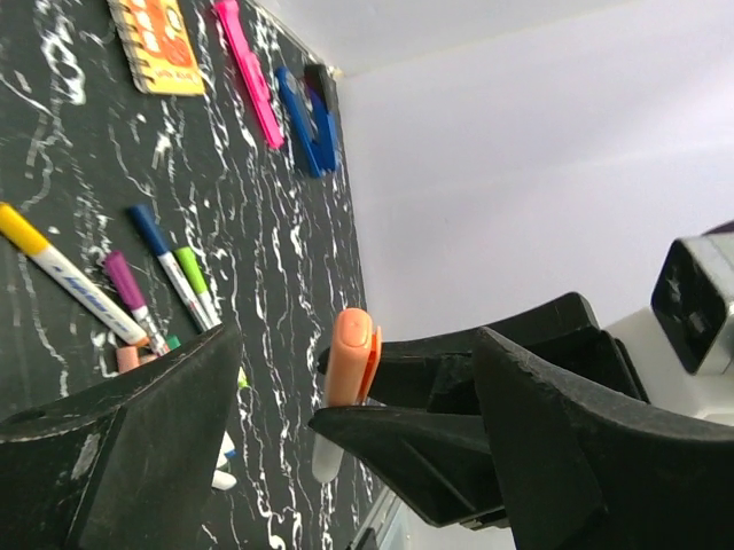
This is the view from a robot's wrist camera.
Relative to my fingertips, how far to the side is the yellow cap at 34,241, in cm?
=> left: 18.0cm
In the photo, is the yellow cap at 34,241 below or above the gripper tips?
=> above
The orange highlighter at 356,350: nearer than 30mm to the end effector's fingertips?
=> yes
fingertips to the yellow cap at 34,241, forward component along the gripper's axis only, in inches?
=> ~3.6in
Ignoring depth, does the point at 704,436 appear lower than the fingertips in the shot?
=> yes
